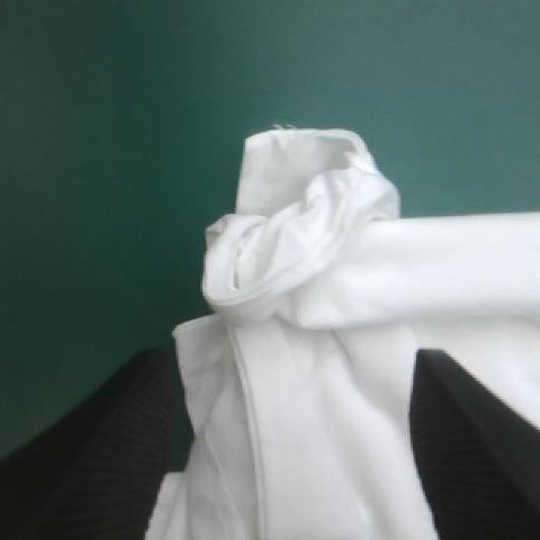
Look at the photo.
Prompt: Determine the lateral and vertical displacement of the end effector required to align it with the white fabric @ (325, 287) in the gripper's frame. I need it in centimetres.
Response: right: 1.3 cm / down: 2.0 cm

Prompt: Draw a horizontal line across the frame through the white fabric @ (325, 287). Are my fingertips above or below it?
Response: below

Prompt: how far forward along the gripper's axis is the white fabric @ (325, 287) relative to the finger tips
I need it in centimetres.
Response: 9.3 cm

